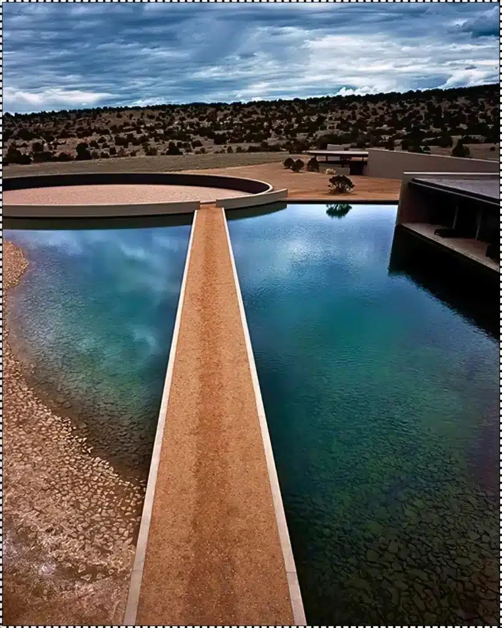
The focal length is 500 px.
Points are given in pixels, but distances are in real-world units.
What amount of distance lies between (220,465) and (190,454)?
0.49 metres

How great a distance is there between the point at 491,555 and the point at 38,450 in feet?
22.4

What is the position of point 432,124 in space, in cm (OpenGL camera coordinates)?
(1994, 2085, -5550)

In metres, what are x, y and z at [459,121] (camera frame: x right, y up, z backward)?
(22.33, 20.59, -54.09)

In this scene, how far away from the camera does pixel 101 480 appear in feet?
25.0

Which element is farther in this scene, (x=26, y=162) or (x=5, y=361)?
(x=26, y=162)

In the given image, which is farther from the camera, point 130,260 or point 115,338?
point 130,260

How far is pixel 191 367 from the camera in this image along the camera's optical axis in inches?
374

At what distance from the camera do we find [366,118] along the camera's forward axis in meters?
63.6

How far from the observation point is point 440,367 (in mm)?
10984

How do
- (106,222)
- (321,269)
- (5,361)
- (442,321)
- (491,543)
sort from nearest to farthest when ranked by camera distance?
(491,543) → (5,361) → (442,321) → (321,269) → (106,222)

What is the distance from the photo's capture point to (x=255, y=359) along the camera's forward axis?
36.3 ft

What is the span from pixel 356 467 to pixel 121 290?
9777mm

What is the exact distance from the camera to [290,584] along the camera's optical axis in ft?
17.4

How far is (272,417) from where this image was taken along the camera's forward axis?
9.10 m

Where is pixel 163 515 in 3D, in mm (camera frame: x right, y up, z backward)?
(-1067, -2450, -6145)

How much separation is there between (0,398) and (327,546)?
5.75 meters

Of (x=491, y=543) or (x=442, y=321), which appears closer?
(x=491, y=543)

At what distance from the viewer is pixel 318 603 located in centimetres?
580

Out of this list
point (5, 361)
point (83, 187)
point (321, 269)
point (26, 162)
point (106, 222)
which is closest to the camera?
point (5, 361)

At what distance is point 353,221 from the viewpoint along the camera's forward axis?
2464 centimetres

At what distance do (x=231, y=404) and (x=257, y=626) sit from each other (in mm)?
3730

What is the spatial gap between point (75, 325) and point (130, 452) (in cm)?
559
